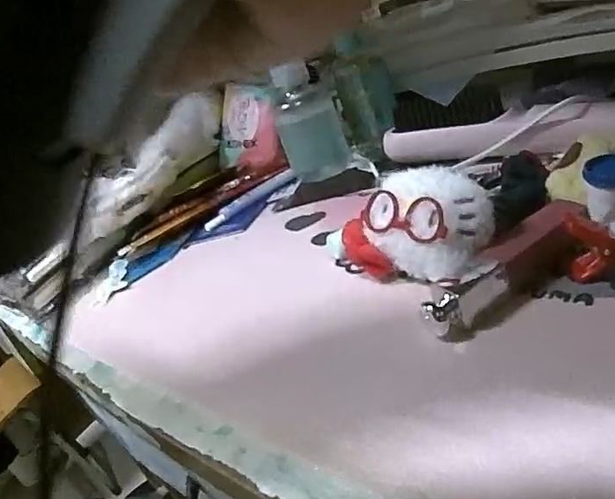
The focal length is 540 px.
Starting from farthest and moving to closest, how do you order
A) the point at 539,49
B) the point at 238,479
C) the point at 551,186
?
1. the point at 539,49
2. the point at 551,186
3. the point at 238,479

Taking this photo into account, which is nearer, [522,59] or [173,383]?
[173,383]

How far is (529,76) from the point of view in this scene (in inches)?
14.71

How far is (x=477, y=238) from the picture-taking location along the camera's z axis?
0.211 meters

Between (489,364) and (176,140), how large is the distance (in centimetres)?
36.4

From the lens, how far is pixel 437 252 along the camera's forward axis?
216 mm

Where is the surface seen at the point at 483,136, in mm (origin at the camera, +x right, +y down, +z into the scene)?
(113, -79, 339)

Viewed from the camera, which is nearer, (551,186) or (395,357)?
(395,357)

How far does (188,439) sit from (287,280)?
0.113 m

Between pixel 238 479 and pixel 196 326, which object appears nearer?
pixel 238 479

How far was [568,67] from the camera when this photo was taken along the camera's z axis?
35.8 cm

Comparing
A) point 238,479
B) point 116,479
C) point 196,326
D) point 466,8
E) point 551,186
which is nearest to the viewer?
point 238,479

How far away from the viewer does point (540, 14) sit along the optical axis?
337 millimetres

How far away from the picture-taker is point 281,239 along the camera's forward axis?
35.4cm

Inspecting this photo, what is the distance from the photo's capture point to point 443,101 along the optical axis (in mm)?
354

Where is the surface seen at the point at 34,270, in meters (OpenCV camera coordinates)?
(-0.247, 0.004, 0.437)

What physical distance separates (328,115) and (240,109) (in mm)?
120

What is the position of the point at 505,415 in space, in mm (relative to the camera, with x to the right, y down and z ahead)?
(63, 52, 155)

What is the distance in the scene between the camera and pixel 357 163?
429 mm

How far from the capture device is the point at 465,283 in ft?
0.655

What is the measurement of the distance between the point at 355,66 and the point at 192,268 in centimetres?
19.7

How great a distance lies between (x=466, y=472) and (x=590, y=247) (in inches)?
4.67

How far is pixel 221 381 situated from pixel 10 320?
367 millimetres
